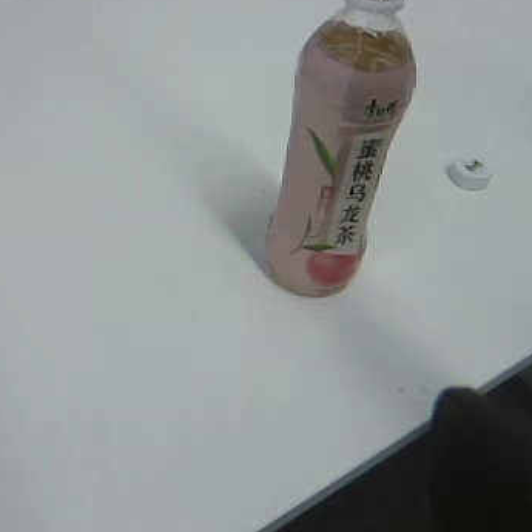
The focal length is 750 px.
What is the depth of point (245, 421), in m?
0.36
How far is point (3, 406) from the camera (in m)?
0.36
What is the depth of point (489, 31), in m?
0.64
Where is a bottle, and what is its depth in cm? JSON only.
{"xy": [356, 71], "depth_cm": 32.5}
